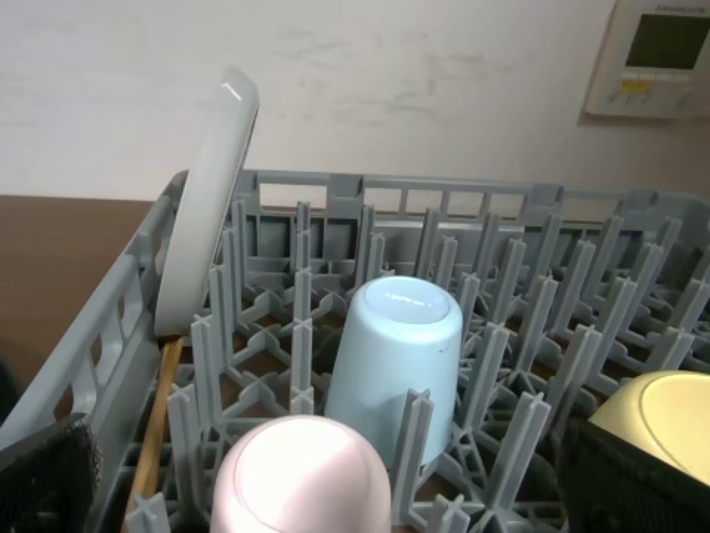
Seen from the camera, the surface at (621, 179) lies at a depth of 65.3 cm.
Seen from the camera, the surface at (204, 142) lies at a depth of 24.3 cm.
Seen from the camera, the surface at (648, 262) lies at a depth of 38.7 cm.
Seen from the camera, the surface at (209, 89) lies at a depth of 54.8 cm.
